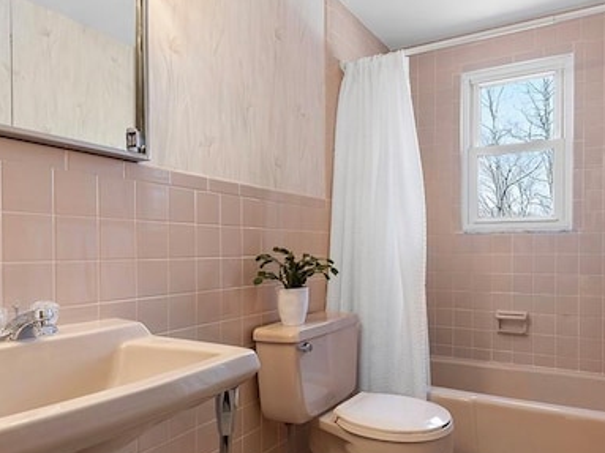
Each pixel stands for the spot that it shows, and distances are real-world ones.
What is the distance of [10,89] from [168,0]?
605mm

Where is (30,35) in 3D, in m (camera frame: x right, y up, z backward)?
(-0.64, 0.45, -1.15)

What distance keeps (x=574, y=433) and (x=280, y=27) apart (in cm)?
209

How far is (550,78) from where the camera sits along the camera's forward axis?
2.51m

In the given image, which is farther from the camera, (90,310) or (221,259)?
(221,259)

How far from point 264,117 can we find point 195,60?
0.37 meters

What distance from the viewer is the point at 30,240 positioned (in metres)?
1.12

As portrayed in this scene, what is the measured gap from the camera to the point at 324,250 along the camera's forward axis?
86.7 inches

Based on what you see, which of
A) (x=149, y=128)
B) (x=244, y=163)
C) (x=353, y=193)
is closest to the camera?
(x=149, y=128)

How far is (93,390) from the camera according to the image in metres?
1.09

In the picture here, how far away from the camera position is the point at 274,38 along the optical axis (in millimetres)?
1935

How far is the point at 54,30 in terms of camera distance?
47.6 inches

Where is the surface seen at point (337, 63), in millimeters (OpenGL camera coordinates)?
(193, 842, -2366)

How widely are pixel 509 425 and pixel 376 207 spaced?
113 centimetres

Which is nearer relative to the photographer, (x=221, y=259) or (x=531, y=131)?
(x=221, y=259)

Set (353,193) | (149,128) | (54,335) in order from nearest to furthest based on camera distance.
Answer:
(54,335) < (149,128) < (353,193)

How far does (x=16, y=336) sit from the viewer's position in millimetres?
990

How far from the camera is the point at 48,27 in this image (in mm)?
1195

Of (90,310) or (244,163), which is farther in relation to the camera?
(244,163)

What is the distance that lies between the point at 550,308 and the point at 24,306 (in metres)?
2.44

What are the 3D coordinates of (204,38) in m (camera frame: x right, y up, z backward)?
(-0.33, 0.64, -1.61)

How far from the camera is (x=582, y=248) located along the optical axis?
230 centimetres

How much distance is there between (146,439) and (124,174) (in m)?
0.78
